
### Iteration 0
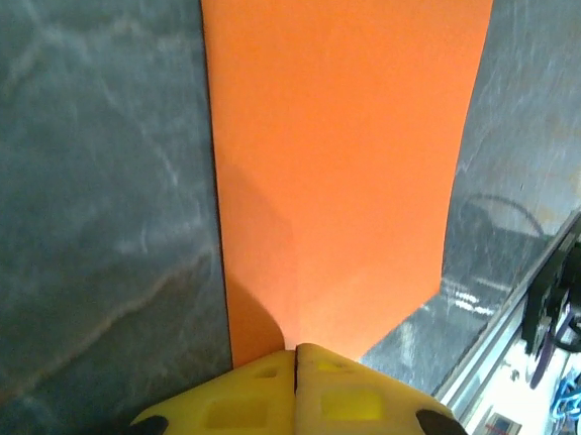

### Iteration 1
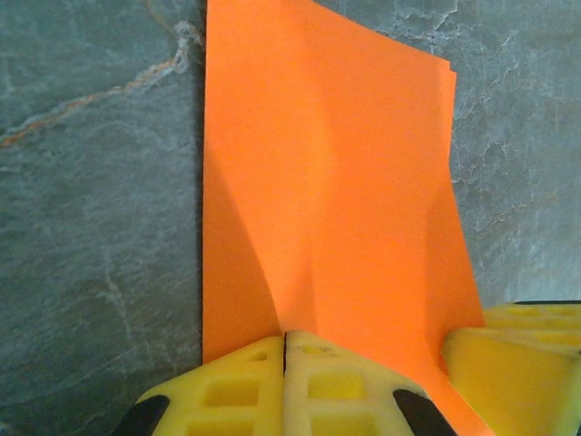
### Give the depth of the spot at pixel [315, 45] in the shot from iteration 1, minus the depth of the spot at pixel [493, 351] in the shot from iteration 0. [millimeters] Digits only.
-168

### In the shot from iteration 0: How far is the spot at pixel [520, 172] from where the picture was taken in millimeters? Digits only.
208

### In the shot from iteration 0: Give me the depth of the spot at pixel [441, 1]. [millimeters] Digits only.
108

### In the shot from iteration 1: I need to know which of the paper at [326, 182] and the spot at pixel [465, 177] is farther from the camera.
spot at pixel [465, 177]

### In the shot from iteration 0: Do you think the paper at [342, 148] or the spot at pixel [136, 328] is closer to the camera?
spot at pixel [136, 328]

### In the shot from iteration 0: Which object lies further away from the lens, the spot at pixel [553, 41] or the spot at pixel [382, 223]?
spot at pixel [553, 41]

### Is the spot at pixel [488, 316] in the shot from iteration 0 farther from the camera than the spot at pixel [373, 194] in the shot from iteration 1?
yes

